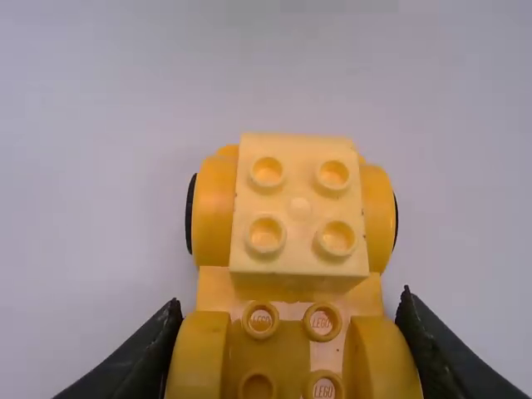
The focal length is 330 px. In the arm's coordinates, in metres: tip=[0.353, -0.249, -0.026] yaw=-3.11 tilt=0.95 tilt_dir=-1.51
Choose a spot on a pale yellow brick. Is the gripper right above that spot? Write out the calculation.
Pale yellow brick: pixel (299, 209)
Spot straight below the gripper: (274, 320)
Gap right in the picture ≈ 0.007 m
Gap up in the picture ≈ 0.020 m
Picture right, in the arm's axes = (cos(yaw), sin(yaw)) = (cos(-3.11), sin(-3.11)) = (-1.000, -0.032)
Picture up, in the arm's axes = (-sin(yaw), cos(yaw)) = (0.032, -1.000)
Move = gap right · picture right + gap up · picture up = 0.007 · (-1.000, -0.032) + 0.020 · (0.032, -1.000) = (-0.006, -0.020) m
Target = tip + move = (0.353, -0.249) + (-0.006, -0.020) = (0.347, -0.269) m
Length of the move = √((-0.006)² + (-0.020)²) = 0.021 m
Lined up (within 0.02 m)? 0.021 ≥ 0.02, so no
